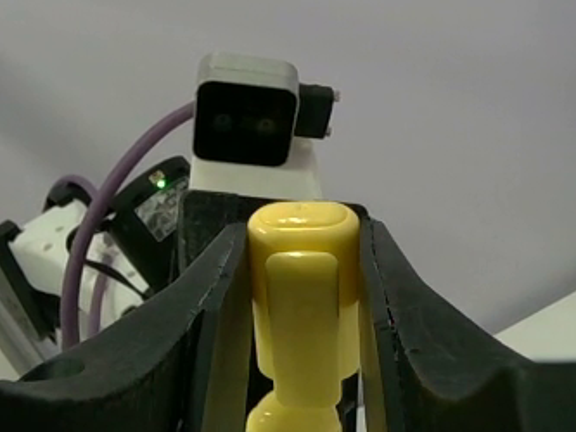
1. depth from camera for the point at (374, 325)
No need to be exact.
0.09 m
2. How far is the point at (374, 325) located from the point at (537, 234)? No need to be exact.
0.78 m
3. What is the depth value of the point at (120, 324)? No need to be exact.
0.10 m
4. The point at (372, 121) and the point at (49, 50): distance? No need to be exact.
0.37 m
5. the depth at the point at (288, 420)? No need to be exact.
0.16 m
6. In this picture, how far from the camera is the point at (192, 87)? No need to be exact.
0.78 m
